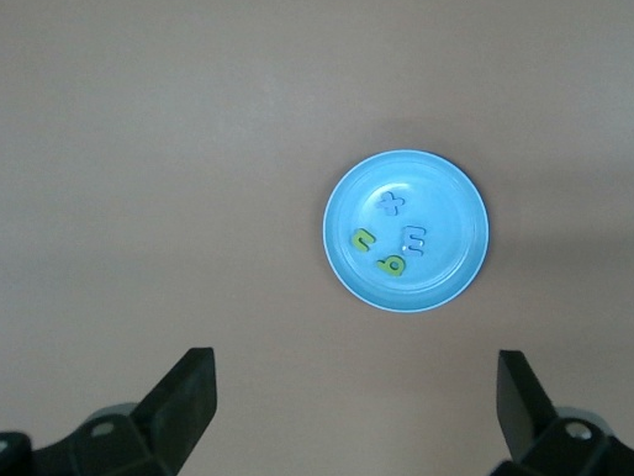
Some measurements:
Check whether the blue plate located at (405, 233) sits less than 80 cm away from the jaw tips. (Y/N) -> Y
